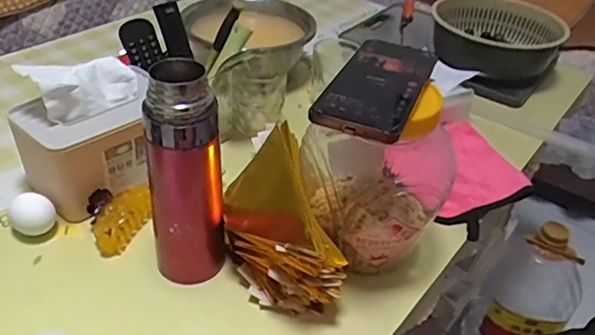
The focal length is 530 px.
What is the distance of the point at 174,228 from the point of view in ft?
1.586

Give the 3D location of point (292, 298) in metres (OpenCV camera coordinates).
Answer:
(-0.005, 0.122, 0.496)

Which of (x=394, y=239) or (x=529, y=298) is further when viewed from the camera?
(x=529, y=298)

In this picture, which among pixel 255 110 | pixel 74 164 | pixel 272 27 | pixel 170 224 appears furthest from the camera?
pixel 272 27

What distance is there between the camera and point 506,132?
81.5 cm

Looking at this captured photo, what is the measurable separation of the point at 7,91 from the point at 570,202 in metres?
1.297

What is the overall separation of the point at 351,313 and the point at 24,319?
0.999 ft

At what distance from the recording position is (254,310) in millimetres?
505

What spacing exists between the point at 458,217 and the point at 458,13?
737 millimetres

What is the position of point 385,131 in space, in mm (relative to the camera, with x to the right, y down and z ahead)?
(67, -28, 407)

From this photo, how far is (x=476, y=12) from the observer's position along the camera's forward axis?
44.46 inches

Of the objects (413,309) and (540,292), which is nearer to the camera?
(413,309)

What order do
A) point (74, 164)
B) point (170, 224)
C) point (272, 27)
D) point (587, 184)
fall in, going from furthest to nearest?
point (587, 184) > point (272, 27) > point (74, 164) > point (170, 224)

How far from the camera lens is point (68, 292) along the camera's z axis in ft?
1.699

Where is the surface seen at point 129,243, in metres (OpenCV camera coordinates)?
(-0.178, 0.080, 0.565)

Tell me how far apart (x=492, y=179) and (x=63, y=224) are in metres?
0.502

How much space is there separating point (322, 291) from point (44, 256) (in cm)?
29.0

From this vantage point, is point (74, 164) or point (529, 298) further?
point (529, 298)

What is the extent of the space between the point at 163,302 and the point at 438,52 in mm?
650

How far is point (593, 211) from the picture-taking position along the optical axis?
1357mm

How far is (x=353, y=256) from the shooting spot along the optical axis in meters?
0.532

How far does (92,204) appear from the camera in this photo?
1.855 feet

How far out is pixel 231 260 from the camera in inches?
21.32
